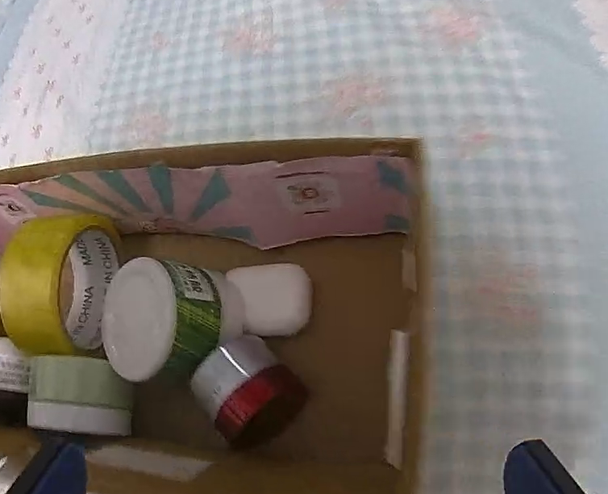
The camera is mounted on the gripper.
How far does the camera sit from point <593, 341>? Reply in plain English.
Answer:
The camera is separated from point <593, 341> by 25.5 cm.
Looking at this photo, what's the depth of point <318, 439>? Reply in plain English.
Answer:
The camera's distance to point <318, 439> comes out to 27.3 cm.
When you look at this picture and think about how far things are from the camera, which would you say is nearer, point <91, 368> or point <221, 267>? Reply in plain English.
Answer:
Between point <91, 368> and point <221, 267>, the one closer to the camera is point <91, 368>.
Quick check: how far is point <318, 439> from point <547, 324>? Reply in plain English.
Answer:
The straight-line distance between point <318, 439> and point <547, 324> is 15.1 cm.
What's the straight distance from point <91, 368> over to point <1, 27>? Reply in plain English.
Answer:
Point <91, 368> and point <1, 27> are 54.8 cm apart.
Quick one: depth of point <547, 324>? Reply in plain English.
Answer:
Point <547, 324> has a depth from the camera of 26.7 cm.
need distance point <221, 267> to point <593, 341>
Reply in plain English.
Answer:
A straight line from point <221, 267> to point <593, 341> would be 23.8 cm long.
